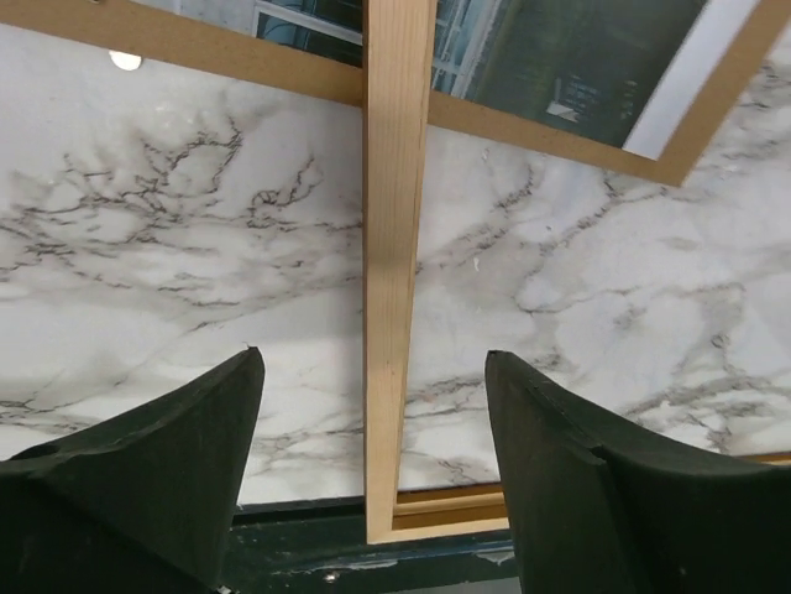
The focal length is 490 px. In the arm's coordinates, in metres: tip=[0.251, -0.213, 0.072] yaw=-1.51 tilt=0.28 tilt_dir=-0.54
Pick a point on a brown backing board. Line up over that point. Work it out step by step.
Brown backing board: pixel (125, 25)
Where the gripper would land: (367, 306)
Gap right in the image ≈ -0.059 m
Gap up in the image ≈ 0.088 m
Image right, in the arm's axes = (cos(yaw), sin(yaw)) = (cos(-1.51), sin(-1.51)) = (0.061, -0.998)
Image up, in the arm's axes = (-sin(yaw), cos(yaw)) = (0.998, 0.061)
Move = gap right × image right + gap up × image up = -0.059 × (0.061, -0.998) + 0.088 × (0.998, 0.061) = (0.084, 0.064) m
Target = tip + move = (0.251, -0.213) + (0.084, 0.064) = (0.335, -0.149) m
Length of the move = √(0.084² + 0.064²) = 0.106 m
Lined up already (within 0.02 m)? 0.106 ≥ 0.02, so no
